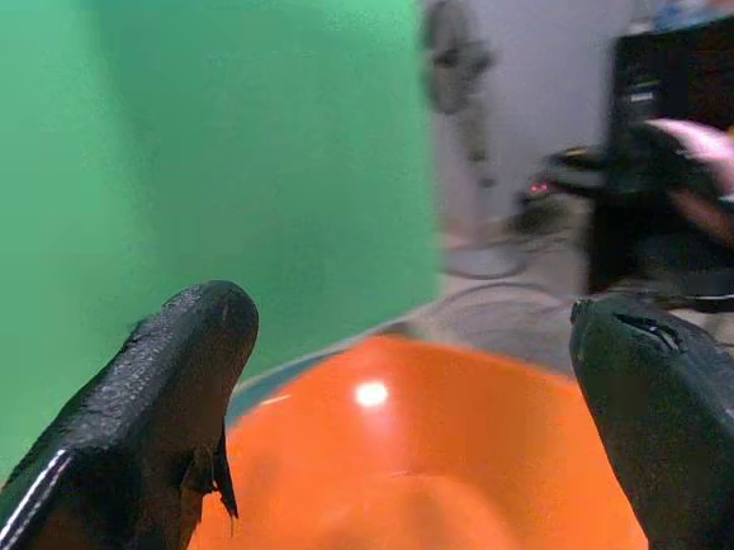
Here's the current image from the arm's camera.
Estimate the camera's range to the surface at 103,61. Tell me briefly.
31.4 cm, roughly.
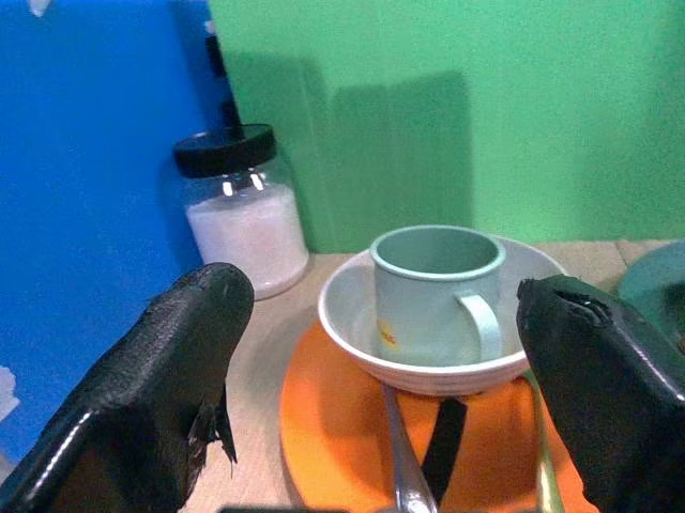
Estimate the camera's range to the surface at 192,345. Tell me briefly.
7.2 cm, roughly.
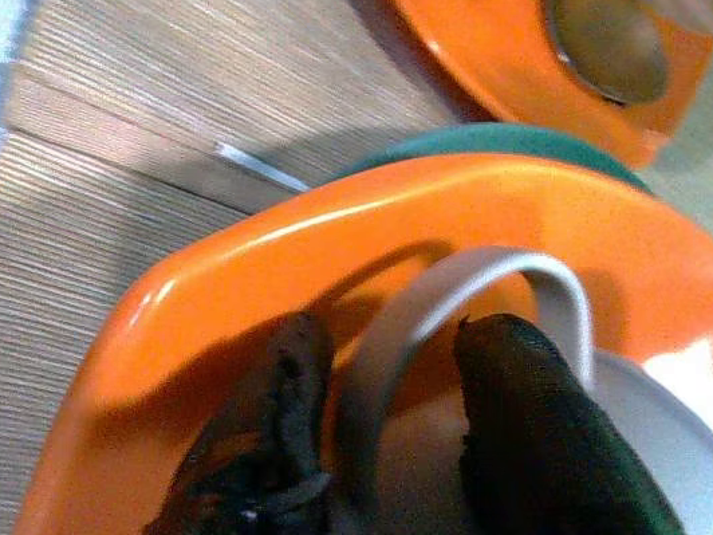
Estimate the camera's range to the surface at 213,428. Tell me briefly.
6.9 cm, roughly.
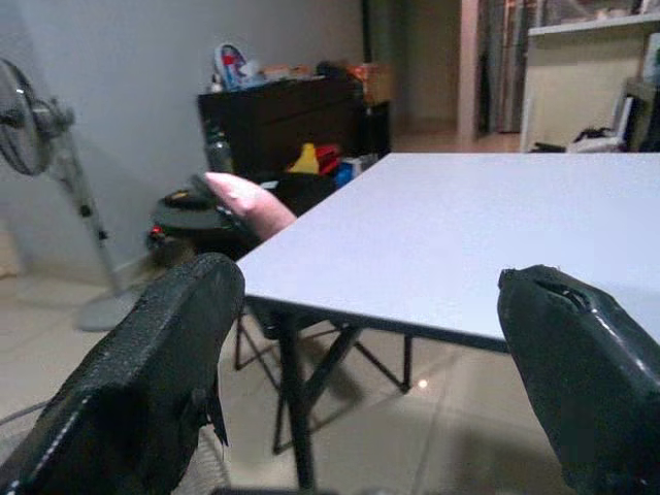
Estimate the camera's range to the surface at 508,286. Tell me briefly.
9.8 cm, roughly.
